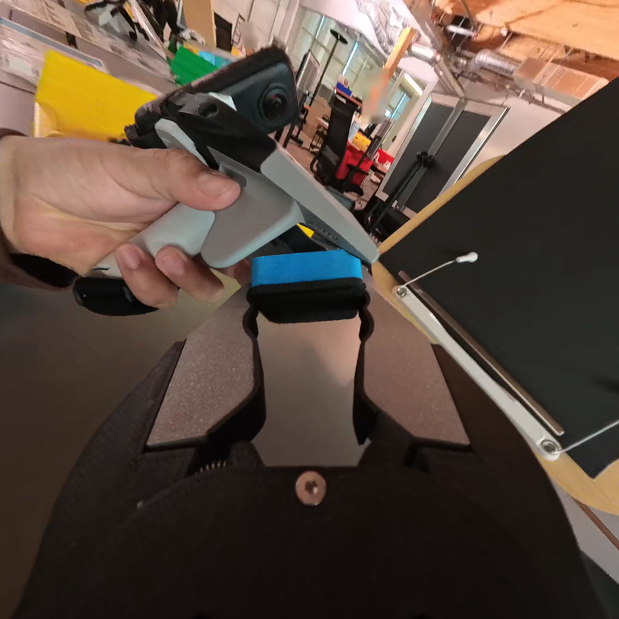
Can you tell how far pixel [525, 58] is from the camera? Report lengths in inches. 158.8 inches
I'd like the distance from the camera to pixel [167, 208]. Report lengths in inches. 6.0 inches
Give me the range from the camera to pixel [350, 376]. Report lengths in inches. 11.9 inches
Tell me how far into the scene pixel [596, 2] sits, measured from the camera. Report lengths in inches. 130.7 inches
